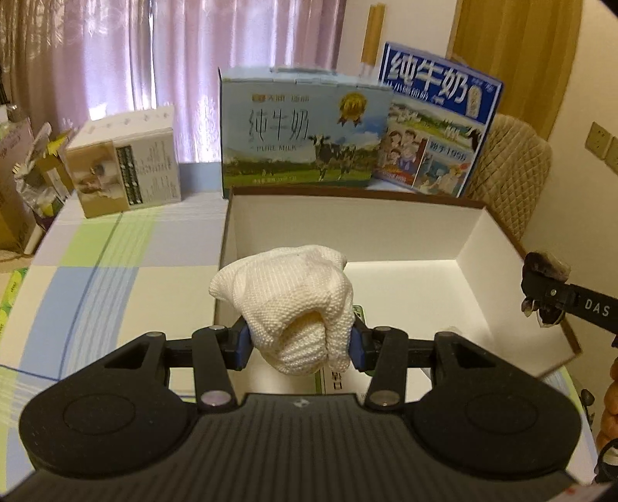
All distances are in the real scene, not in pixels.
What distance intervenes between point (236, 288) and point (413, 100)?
1.593ft

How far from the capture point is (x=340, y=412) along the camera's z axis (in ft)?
0.185

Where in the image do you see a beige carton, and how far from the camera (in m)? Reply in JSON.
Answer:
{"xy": [127, 163], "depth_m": 0.365}

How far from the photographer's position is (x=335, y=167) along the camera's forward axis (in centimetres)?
48.6

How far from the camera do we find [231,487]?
0.035 metres

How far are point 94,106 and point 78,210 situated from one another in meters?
1.072

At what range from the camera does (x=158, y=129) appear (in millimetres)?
358

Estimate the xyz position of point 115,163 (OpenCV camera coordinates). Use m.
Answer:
(-0.279, -0.125, 0.355)

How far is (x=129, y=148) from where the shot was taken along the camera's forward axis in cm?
35.1

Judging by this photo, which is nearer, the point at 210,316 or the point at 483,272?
the point at 210,316

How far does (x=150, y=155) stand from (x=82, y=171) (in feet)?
0.382

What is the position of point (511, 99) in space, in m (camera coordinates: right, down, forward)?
(0.547, -0.385, 0.530)

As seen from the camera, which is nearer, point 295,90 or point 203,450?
point 203,450

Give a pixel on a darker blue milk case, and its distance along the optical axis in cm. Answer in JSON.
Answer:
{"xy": [435, 119], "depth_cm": 45.2}

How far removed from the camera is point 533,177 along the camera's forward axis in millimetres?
655

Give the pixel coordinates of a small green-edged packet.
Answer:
(357, 308)

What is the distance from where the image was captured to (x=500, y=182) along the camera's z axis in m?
0.624

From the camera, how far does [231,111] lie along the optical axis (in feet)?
1.203

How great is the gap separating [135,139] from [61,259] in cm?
21.5

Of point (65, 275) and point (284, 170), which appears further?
point (284, 170)

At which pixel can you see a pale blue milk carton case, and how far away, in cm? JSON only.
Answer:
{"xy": [301, 139], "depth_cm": 43.0}

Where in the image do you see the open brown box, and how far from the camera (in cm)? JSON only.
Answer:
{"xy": [497, 246], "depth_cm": 32.4}
